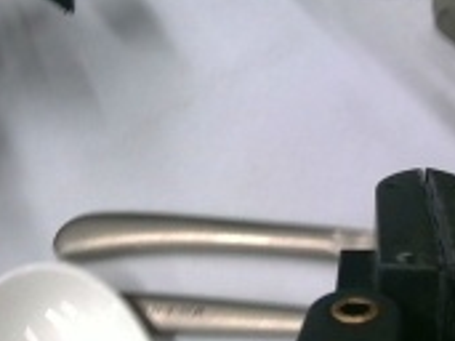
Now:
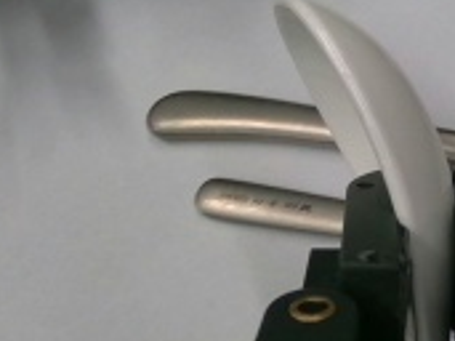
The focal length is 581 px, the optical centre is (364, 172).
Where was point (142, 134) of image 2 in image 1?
[50, 258]
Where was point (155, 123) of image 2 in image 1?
[61, 247]
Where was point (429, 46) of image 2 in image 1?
[305, 150]
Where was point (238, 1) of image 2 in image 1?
[136, 124]
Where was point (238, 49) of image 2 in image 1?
[137, 169]
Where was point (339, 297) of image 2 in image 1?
on the gripper
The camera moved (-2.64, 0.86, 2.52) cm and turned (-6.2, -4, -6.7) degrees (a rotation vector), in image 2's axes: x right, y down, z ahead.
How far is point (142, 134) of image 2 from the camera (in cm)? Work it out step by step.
Match in image 1: (50, 258)
Lens distortion: small
Without the rotation = (50, 258) rotated by (6.2, 4, 6.7) degrees = (99, 160)
Parallax in x = 99 - 142 = -43 px
Pixels from centre = 99 - 364 = -265 px
Depth = (focal length × move right - pixels from centre × move ahead) / parallax = (581 × (-2.64) - (-265) × 2.52) / (-43) = (-1533.84 - (-667.8)) / (-43) = -866.04 / (-43) = 20.1 cm
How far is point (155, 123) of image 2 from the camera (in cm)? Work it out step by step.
Match in image 1: (61, 247)
Lens distortion: small
Without the rotation = (61, 247) rotated by (6.2, 4, 6.7) degrees = (109, 150)
Parallax in x = 109 - 155 = -46 px
Pixels from centre = 109 - 364 = -255 px
Depth = (focal length × move right - pixels from centre × move ahead) / parallax = (581 × (-2.64) - (-255) × 2.52) / (-46) = (-1533.84 - (-642.6)) / (-46) = -891.24 / (-46) = 19.4 cm
